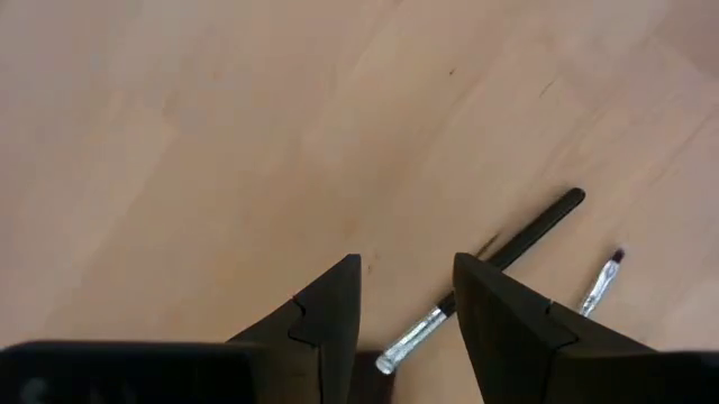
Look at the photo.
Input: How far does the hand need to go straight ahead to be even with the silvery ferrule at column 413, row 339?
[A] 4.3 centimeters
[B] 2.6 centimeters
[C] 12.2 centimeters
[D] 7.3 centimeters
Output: [A] 4.3 centimeters
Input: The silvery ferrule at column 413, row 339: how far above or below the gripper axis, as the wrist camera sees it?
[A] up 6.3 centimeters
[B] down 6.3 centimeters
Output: [B] down 6.3 centimeters
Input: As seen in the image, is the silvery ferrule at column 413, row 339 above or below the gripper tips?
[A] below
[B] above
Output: [A] below
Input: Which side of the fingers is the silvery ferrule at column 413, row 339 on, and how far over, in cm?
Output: Right 1.4 centimeters
